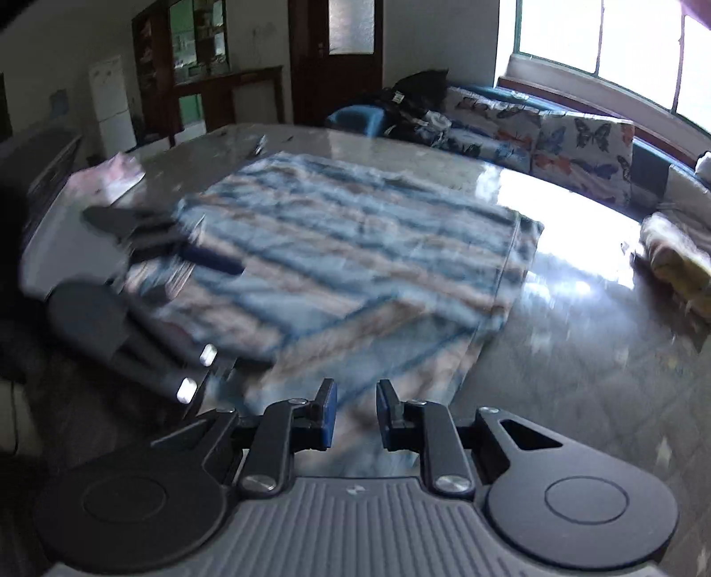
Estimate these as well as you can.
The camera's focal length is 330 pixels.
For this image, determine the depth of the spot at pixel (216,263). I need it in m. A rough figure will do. about 0.2 m
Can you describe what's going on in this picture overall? A black gripper with two open fingers points across a shiny dark surface where a blue and beige striped cloth is spread out, and another dark gripper-like device reaches in from the left. Behind it is a living space with a blue sofa holding butterfly-patterned cushions beneath a bright window. A wooden door and a white fridge-like appliance stand at the back.
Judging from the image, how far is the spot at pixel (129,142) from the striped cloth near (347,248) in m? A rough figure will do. about 4.8 m
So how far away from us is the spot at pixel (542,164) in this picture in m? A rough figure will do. about 1.4 m
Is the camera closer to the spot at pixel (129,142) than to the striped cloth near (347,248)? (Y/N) N
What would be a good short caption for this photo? A robot gripper faces a striped cloth laid out on a glossy surface in a sunlit living room.
